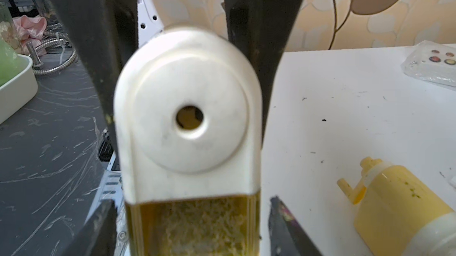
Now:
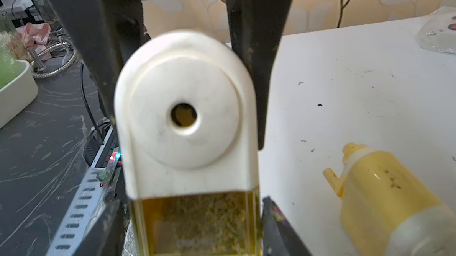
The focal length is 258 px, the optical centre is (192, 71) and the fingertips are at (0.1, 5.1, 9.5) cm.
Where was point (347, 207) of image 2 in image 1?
[364, 213]
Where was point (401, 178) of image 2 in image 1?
[419, 189]
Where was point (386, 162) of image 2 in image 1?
[404, 175]
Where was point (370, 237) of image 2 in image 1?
[388, 239]
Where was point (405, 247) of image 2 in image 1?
[424, 247]
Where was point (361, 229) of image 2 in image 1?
[376, 232]
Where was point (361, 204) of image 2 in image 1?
[383, 210]
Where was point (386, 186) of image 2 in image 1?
[407, 195]
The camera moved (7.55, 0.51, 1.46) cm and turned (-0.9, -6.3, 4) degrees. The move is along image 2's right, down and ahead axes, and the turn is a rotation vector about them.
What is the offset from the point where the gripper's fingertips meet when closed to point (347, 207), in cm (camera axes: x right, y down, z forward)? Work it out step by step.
Match in image 1: (364, 213)
Lens distortion: small
Without the rotation = (364, 213) rotated by (0.9, 6.3, -4) degrees = (417, 206)
Disparity in x = 417 - 347 = 70 px
Pixels from centre = 417 - 192 = 225 px
Depth = (focal length * move right - pixels from centre * move ahead) / disparity = (258 * 7.55 - 225 * 1.46) / 70 = (1947.9 - 328.5) / 70 = 1619.4 / 70 = 23.1 cm
Right of the camera: about 13.9 cm
Down from the camera: about 11.4 cm
From the fingertips = (right, down, depth) - fingertips = (13.9, 11.4, 23.1) - (0.1, 5.1, 9.5) = (13.8, 6.3, 13.6) cm
Would closing now pinch that exact spot? no
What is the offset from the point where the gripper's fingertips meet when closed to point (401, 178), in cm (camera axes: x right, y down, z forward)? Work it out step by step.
Match in image 1: (419, 189)
Lens distortion: small
Without the rotation = (419, 189) rotated by (0.9, 6.3, -4) degrees = (482, 179)
Disparity in x = 482 - 401 = 81 px
Pixels from centre = 482 - 192 = 290 px
Depth = (focal length * move right - pixels from centre * move ahead) / disparity = (258 * 7.55 - 290 * 1.46) / 81 = (1947.9 - 423.4) / 81 = 1524.5 / 81 = 18.8 cm
Right of the camera: about 15.2 cm
Down from the camera: about 7.3 cm
From the fingertips = (right, down, depth) - fingertips = (15.2, 7.3, 18.8) - (0.1, 5.1, 9.5) = (15.1, 2.2, 9.3) cm
Would closing now pinch that exact spot? no
